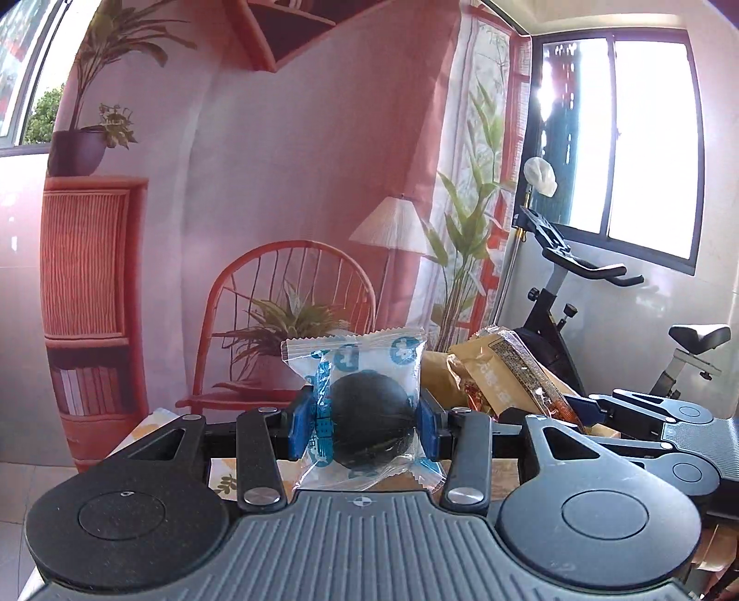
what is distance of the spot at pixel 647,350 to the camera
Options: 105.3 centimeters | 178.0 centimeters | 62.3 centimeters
105.3 centimeters
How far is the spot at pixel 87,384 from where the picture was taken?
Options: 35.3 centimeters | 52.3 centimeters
52.3 centimeters
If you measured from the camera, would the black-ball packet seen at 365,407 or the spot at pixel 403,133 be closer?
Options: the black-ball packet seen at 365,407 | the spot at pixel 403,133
the black-ball packet seen at 365,407
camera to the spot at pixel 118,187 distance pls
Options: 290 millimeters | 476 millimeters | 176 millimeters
476 millimeters
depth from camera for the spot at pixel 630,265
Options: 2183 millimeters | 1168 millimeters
1168 millimeters
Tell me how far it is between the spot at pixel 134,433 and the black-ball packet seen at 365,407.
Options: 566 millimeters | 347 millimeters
566 millimeters
